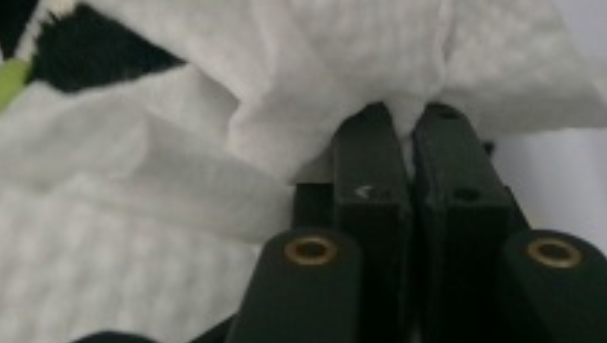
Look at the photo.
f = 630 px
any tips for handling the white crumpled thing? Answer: move it slowly and don't tug hard, since it could tear or snag.
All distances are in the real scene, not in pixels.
I'm wondering how far point column 381, row 164 is from point column 283, row 91. Answer in a sentence. Answer: Between point column 283, row 91 and point column 381, row 164, the distance is 20 mm.
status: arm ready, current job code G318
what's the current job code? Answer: the current job code is G318.
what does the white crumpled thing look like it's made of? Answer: it looks like soft, textured paper or thin fabric, like a paper towel or wipe.
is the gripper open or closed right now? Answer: pretty much closed
How far is point column 56, row 236 located from the white wipe at column 297, row 1? Answer in a sentence. Answer: Taking depth into account, point column 56, row 236 and the white wipe at column 297, row 1 are 49 mm apart.
Which one is less deep in the scene, point column 172, row 103 or point column 422, row 312? Answer in a sentence. Answer: Checking point column 172, row 103 against point column 422, row 312, the one with less depth is point column 422, row 312.
Please tell me the depth of the white wipe at column 297, row 1 as seen from the camera. Answer in a sentence. Answer: Relative to the camera, the white wipe at column 297, row 1 sits at a depth of 90 mm.
